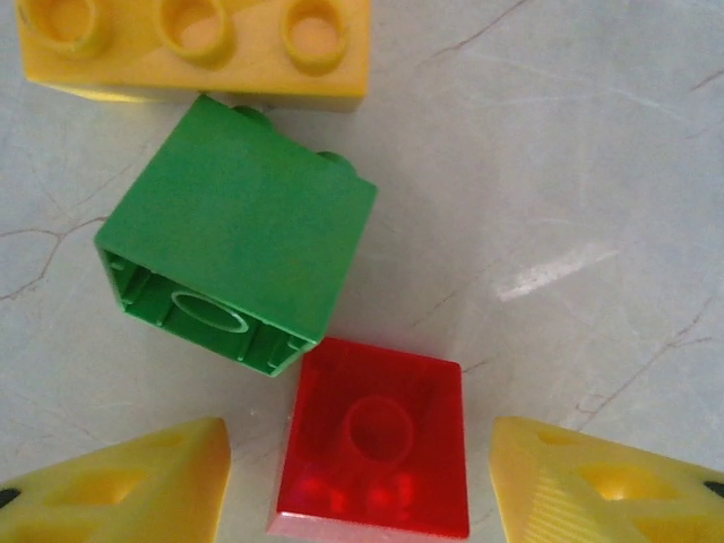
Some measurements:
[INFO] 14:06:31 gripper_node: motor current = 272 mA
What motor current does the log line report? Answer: 272 mA
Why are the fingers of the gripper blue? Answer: They are yellow, not blue.
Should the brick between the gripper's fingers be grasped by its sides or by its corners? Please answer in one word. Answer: Sides
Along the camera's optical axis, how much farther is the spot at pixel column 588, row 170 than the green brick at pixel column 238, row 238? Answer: approx. 0.025 meters
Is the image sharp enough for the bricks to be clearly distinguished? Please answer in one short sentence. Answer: Yes, the image is slightly soft, but the bricks are clearly distinguishable.
